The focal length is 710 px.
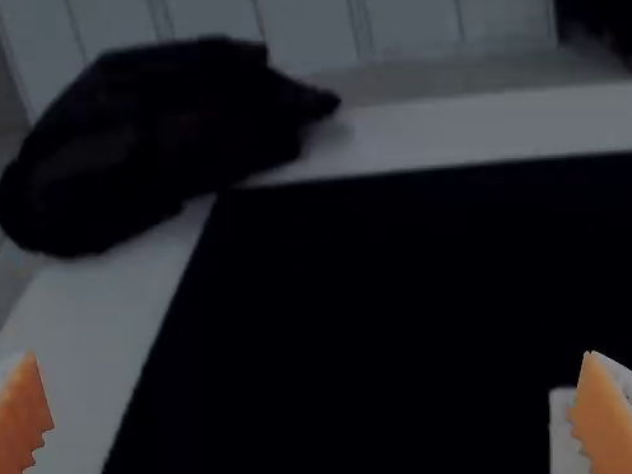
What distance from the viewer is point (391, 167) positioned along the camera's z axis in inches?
33.25

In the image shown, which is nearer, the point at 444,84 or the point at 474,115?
the point at 474,115

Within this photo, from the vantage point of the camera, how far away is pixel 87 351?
62.8 cm

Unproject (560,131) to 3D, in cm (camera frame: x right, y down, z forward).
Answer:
(31.8, -13.9, 86.1)

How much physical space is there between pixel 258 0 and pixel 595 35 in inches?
71.76

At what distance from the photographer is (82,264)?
2.564 feet

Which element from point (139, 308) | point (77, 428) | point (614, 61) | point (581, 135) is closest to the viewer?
point (77, 428)

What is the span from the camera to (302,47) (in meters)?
3.53

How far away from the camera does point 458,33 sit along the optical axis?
11.081ft

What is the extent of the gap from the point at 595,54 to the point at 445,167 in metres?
2.85

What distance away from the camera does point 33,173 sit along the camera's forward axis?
0.77 m

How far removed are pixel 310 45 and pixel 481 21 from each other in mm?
891

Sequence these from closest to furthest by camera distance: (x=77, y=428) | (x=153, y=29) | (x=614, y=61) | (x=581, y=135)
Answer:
(x=77, y=428), (x=581, y=135), (x=614, y=61), (x=153, y=29)

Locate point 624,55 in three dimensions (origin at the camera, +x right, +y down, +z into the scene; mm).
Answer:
(1495, -892, 2994)

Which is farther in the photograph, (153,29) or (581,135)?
(153,29)

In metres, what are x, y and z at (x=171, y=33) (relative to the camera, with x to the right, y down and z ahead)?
(-0.770, -1.087, 3.538)

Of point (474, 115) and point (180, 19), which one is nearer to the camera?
point (474, 115)

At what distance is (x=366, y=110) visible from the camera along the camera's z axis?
1037mm

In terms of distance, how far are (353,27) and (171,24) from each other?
37.82 inches

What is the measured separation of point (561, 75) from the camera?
117.20 inches

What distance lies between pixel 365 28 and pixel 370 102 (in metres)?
0.60

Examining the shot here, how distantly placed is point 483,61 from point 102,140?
286.5 centimetres

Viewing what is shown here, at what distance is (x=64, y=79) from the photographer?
147.11 inches
